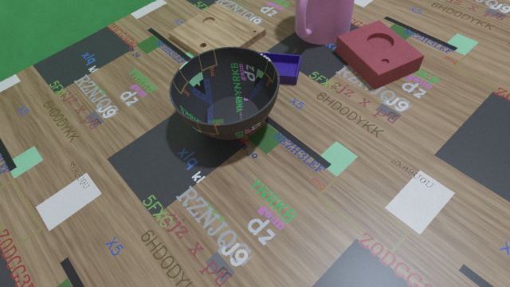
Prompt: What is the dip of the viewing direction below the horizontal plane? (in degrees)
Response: about 54°

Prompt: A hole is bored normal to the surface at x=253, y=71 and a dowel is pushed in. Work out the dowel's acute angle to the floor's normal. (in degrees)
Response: about 68°

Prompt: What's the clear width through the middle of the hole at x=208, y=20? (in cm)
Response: about 1.9 cm

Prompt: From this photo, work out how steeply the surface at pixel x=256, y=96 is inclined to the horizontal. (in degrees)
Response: about 57°

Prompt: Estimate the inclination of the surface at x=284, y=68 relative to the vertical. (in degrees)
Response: about 90°

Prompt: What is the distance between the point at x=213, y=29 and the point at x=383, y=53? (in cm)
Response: about 24.1 cm

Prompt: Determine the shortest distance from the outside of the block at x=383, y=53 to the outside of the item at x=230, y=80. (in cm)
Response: about 11.8 cm

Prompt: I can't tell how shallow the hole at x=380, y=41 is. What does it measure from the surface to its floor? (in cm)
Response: about 0.7 cm

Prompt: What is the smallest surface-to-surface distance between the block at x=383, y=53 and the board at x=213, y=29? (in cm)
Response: about 10.5 cm

